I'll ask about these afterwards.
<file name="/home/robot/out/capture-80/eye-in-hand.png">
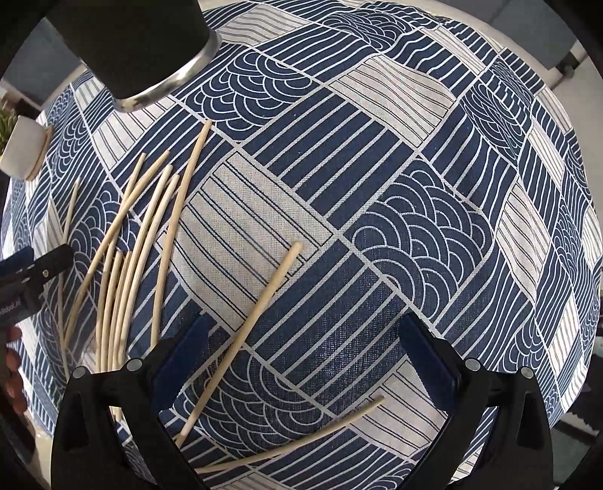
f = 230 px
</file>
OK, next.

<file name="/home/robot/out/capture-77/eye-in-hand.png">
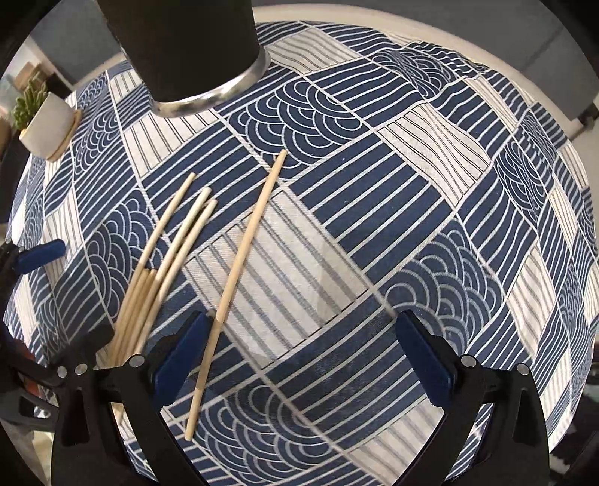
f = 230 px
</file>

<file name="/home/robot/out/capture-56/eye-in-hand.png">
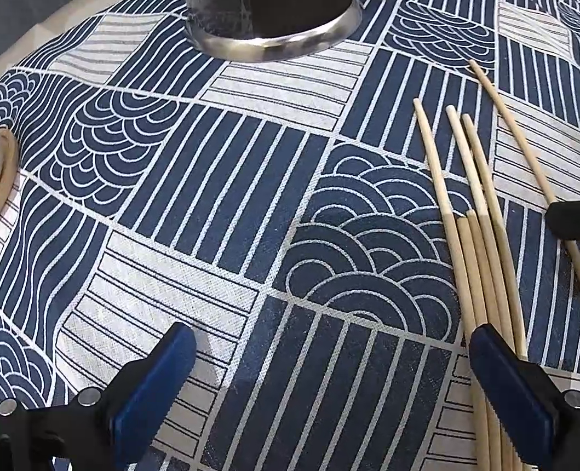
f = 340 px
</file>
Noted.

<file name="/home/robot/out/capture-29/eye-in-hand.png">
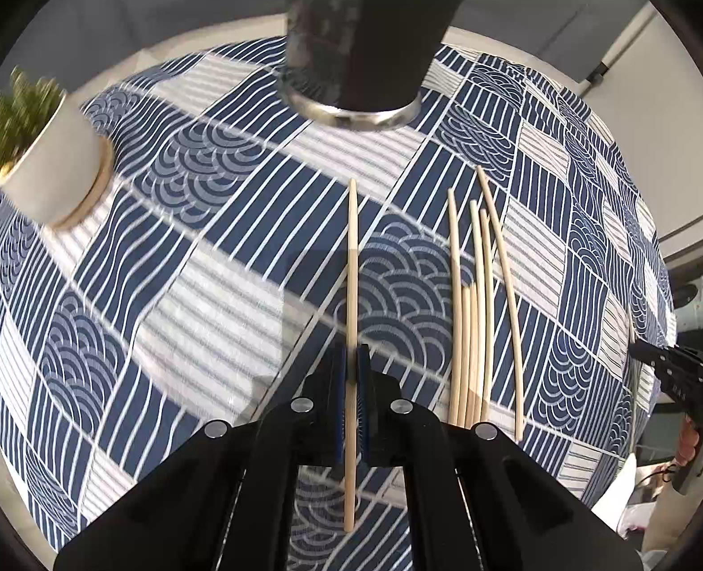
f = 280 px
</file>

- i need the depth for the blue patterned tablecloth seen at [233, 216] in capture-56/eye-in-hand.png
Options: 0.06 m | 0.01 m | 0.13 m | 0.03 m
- 0.13 m
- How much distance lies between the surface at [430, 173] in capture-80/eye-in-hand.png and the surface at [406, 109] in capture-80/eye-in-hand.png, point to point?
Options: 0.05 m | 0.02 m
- 0.05 m
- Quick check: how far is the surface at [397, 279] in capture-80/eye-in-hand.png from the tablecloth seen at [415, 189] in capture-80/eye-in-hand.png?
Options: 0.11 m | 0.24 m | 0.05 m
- 0.05 m
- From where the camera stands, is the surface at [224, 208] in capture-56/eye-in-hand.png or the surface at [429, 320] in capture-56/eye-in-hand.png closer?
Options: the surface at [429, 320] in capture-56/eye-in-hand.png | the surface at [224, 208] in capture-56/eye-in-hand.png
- the surface at [429, 320] in capture-56/eye-in-hand.png
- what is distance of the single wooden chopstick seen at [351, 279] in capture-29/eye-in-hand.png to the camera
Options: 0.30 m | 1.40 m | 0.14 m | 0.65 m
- 0.14 m
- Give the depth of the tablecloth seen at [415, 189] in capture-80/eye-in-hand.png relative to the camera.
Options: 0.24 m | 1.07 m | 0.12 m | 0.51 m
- 0.12 m
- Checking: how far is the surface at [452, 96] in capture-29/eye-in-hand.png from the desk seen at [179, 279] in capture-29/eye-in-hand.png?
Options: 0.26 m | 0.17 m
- 0.26 m
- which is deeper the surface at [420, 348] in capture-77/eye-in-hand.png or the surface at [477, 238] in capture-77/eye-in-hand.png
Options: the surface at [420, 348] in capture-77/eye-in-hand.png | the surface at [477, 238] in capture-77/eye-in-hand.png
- the surface at [477, 238] in capture-77/eye-in-hand.png
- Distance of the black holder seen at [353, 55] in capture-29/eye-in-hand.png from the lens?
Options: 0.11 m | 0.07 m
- 0.11 m
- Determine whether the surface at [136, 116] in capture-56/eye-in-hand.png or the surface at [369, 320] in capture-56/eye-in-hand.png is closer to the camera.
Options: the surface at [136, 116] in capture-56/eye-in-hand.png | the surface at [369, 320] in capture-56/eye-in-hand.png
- the surface at [369, 320] in capture-56/eye-in-hand.png
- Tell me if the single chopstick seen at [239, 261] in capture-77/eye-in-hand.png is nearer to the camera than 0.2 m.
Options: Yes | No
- Yes
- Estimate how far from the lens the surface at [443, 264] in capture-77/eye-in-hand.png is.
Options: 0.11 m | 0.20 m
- 0.11 m
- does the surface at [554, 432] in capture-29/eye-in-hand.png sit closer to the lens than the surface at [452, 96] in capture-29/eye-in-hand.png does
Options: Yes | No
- Yes
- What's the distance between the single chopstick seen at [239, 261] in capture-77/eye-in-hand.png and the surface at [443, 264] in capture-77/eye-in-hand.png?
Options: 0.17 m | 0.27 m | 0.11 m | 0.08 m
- 0.11 m
